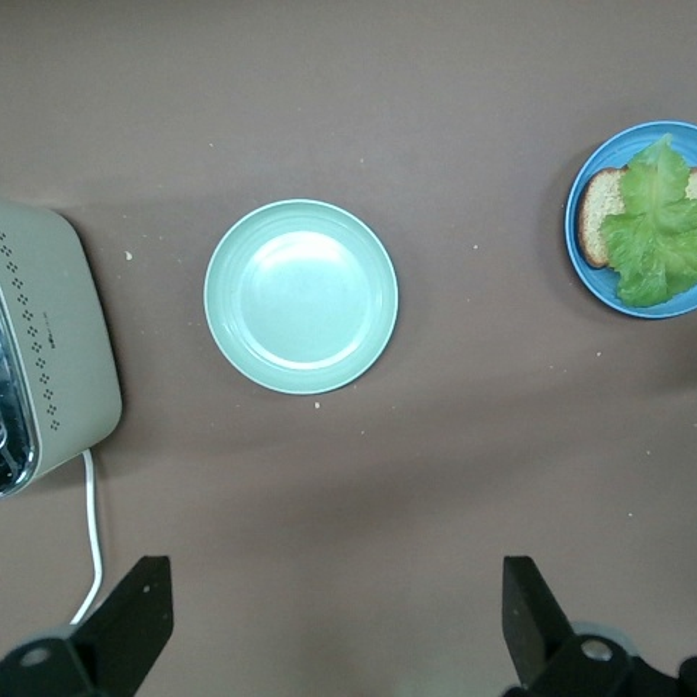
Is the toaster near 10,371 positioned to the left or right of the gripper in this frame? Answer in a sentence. With the gripper as reference, the toaster near 10,371 sits to the left.
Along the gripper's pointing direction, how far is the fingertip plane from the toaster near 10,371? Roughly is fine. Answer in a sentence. The remaining forward travel before the fingers are even with the toaster near 10,371 is 26 centimetres.
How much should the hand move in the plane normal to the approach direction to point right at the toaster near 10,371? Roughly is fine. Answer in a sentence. The in-plane displacement from the gripper axis to the toaster near 10,371 amounts to 27 centimetres to the left and 3 centimetres up.
